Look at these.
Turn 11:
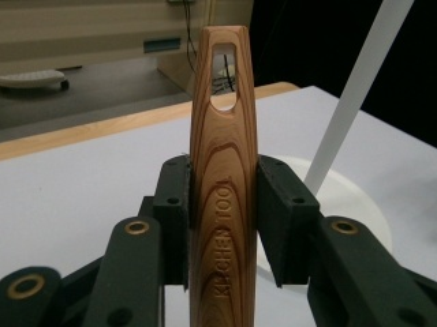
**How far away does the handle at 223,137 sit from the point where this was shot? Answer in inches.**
Approx. 3.7 inches.

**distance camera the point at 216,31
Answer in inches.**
Approx. 3.9 inches.

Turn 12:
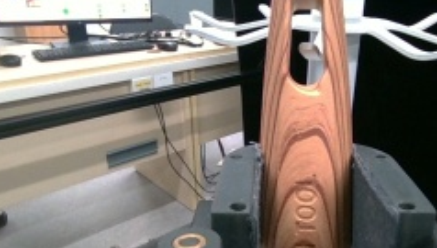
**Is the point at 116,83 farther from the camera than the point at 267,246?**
Yes.

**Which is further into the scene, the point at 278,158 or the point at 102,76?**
The point at 102,76.

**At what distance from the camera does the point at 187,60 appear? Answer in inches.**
Approx. 64.3 inches.

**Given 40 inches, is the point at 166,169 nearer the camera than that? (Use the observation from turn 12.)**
No.

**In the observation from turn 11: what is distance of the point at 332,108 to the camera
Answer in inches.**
Approx. 24.4 inches.

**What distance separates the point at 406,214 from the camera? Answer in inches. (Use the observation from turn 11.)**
Approx. 15.9 inches.

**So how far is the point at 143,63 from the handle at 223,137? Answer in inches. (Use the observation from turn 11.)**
Approx. 93.8 inches.

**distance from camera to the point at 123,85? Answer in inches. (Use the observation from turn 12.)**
Approx. 59.5 inches.

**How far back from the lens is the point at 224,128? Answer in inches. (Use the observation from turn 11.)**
Approx. 3.7 inches.

